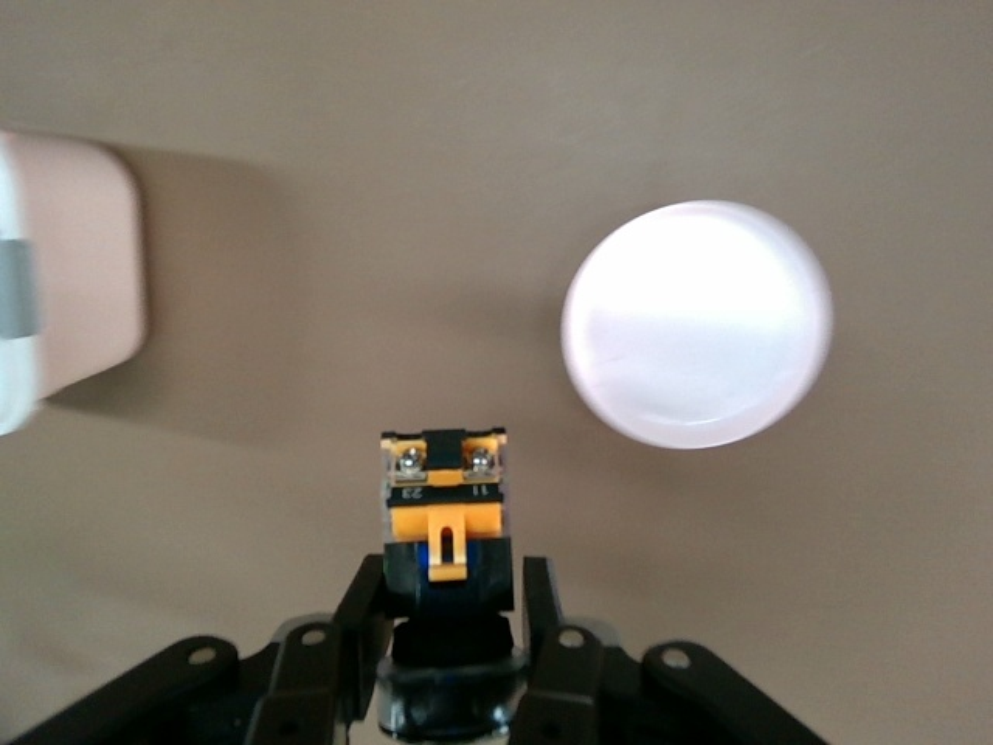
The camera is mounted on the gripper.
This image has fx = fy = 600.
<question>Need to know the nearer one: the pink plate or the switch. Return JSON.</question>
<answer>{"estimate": "switch"}</answer>
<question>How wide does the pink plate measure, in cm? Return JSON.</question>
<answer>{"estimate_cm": 19.9}</answer>
